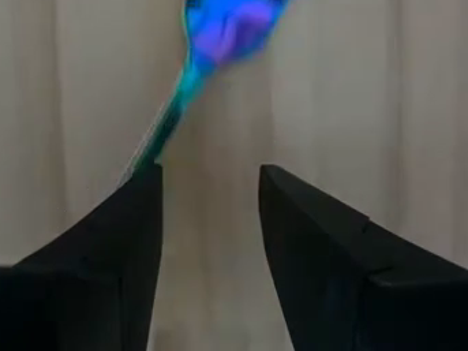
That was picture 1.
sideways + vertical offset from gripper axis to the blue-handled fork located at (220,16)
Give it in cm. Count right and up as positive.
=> 0.1, 3.9
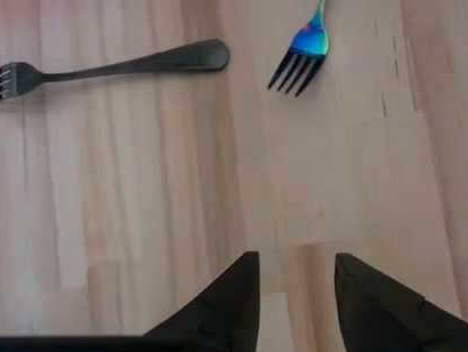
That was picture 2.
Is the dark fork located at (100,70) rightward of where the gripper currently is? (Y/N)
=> N
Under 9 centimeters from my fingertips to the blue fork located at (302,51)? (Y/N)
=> N
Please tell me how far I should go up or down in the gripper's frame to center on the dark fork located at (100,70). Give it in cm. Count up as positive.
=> 5.9
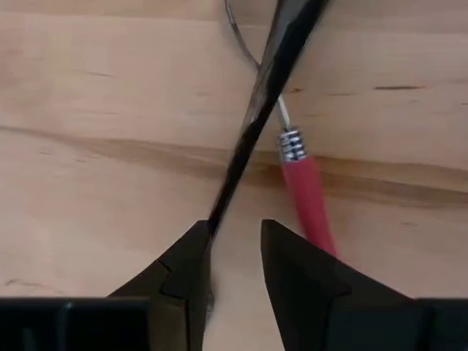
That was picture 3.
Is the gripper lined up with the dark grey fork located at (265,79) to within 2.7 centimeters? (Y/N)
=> N
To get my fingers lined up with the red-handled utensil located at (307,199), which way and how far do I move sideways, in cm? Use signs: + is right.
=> 2.2
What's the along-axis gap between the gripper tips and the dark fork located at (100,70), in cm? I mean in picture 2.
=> 18.0
